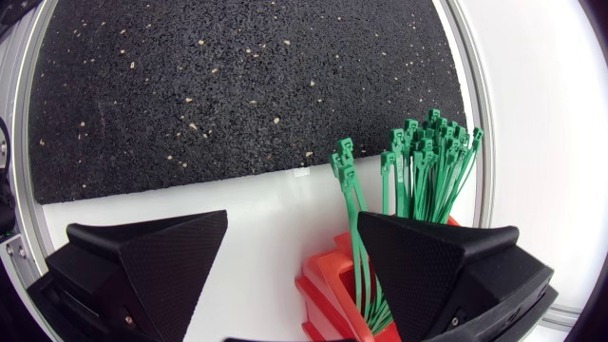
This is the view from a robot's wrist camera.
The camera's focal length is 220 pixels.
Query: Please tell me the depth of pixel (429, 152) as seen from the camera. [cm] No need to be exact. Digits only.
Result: 12
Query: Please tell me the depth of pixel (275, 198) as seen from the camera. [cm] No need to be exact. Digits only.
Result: 18
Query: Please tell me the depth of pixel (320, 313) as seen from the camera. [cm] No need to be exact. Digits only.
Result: 14
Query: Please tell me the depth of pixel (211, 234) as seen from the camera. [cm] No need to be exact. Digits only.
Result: 8
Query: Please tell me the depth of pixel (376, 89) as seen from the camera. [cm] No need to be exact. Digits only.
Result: 20
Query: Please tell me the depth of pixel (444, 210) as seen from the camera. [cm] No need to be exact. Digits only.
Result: 14
